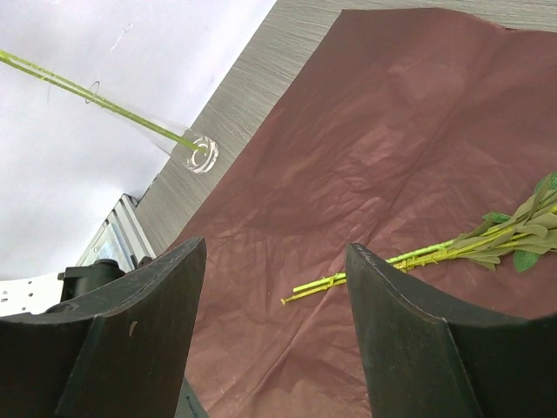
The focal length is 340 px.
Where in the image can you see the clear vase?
(201,153)

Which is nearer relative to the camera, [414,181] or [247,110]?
[414,181]

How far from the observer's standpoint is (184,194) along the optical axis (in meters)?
0.622

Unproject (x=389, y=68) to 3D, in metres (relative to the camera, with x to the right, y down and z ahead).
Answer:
(0.137, -0.175, 0.424)

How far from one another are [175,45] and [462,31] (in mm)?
508

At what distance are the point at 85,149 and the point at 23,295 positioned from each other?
13.17 inches

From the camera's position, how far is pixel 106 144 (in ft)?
2.258

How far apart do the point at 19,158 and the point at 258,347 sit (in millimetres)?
561

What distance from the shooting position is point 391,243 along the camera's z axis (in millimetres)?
360

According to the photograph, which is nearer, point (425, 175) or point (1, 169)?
point (425, 175)

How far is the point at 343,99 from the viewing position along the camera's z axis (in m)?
0.458

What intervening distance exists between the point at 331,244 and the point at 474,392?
34.8cm

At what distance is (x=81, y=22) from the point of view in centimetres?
56.2

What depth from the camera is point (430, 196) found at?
0.352m

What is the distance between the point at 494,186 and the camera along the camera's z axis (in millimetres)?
318

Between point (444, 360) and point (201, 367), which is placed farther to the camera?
point (201, 367)

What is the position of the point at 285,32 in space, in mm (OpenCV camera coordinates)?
(11, -310, 597)

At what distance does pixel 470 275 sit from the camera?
0.307m
